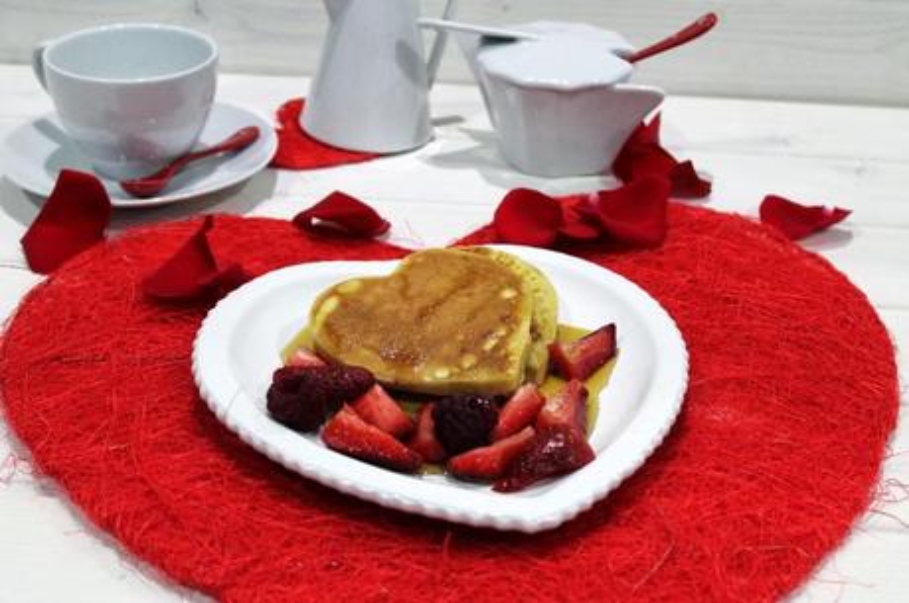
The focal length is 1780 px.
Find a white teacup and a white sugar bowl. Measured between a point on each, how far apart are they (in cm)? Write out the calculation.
White teacup: pixel (131, 93), depth ≈ 89.5 cm
White sugar bowl: pixel (560, 97), depth ≈ 94.6 cm
Gap across the image ≈ 21.8 cm
Depth gap = 94.6 - 89.5 = 5.1 cm
Straight-line distance = √(gap across the image² + depth gap²) = √(21.8² + 5.1²) = 22.4 cm
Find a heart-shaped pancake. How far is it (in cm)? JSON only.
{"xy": [441, 323], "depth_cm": 78.2}
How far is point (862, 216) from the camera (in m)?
0.96
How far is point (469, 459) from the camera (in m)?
0.73
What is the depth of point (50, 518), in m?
0.73
